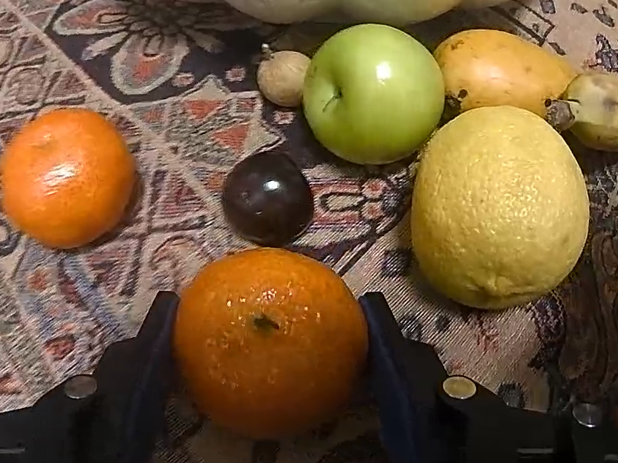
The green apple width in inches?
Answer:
Around 1.8 inches
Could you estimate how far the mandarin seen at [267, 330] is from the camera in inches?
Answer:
Around 3.4 inches
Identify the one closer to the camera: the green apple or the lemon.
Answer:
The lemon
